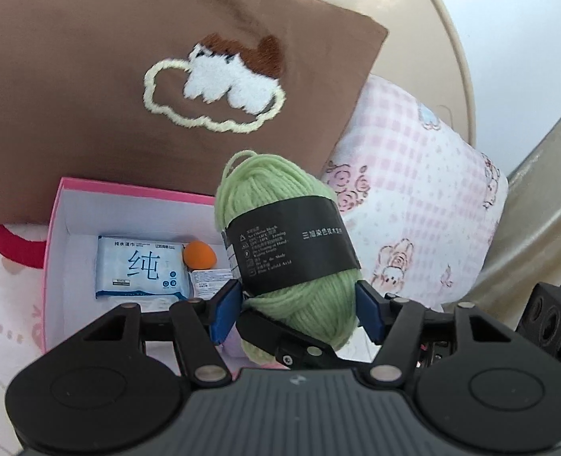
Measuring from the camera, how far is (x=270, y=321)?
0.139m

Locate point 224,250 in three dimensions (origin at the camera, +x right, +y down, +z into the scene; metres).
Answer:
(-0.086, 0.035, 0.451)

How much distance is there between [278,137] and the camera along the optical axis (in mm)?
341

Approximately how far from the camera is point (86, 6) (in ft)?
0.650

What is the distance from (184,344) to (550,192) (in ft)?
3.608

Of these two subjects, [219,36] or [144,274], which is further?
[144,274]

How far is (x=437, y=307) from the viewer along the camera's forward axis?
64.2 cm

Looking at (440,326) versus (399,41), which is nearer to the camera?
(440,326)

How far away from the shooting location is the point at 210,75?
280 millimetres

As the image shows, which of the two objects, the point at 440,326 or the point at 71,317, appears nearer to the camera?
the point at 440,326

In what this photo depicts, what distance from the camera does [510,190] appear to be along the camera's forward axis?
0.807m

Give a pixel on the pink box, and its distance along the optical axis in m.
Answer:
(55, 227), 0.240 m

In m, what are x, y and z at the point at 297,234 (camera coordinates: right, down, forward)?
(0.008, 0.003, 0.139)

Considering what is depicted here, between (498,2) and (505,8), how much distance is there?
0.105 feet

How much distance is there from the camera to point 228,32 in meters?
0.269

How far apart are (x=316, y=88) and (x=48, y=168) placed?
12.70 inches

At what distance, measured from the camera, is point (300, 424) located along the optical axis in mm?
47

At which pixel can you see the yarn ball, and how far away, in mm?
[289, 251], 137 mm

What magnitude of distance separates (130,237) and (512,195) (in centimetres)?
109.6
